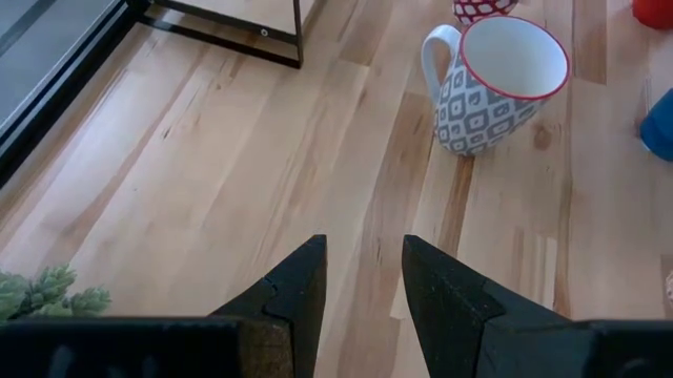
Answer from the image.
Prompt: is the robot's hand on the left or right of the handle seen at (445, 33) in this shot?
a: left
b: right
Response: a

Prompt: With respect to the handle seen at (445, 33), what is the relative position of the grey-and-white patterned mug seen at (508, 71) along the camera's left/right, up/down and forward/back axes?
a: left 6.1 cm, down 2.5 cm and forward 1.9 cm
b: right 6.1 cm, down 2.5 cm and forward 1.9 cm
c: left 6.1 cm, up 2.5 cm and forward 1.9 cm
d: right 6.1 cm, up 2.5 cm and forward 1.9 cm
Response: b

